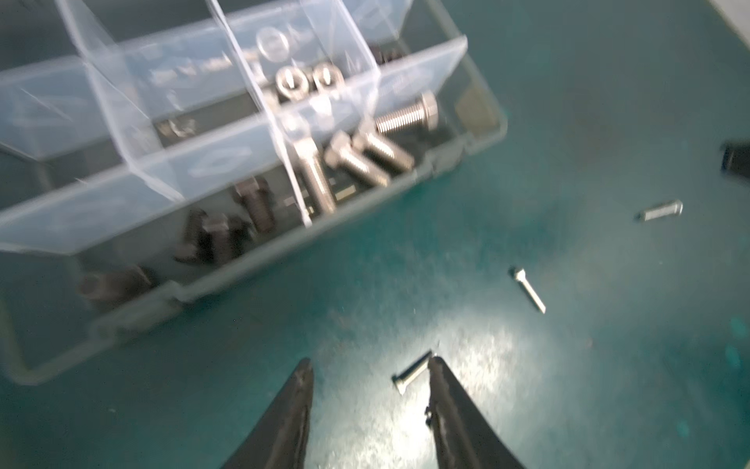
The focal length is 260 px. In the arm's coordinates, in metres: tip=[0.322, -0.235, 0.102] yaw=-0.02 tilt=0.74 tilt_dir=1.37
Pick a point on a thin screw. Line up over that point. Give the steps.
Thin screw: pixel (412, 374)
Where the gripper would land: (346, 341)
Error right in the picture ≈ 0.046 m
Error up in the picture ≈ -0.021 m
Picture right, in the arm's axes = (cos(yaw), sin(yaw)) = (cos(-0.02), sin(-0.02)) = (1.000, -0.020)
Picture up, in the arm's axes = (-sin(yaw), cos(yaw)) = (0.020, 1.000)
Move = error right × picture right + error up × picture up = 0.046 × (1.000, -0.020) + (-0.021) × (0.020, 1.000) = (0.046, -0.022) m
Goal = tip + move = (0.322, -0.235) + (0.046, -0.022) = (0.368, -0.257) m
Length of the move = √(0.046² + (-0.022)²) = 0.051 m
Already lined up (within 0.02 m)? 0.051 ≥ 0.02, so no
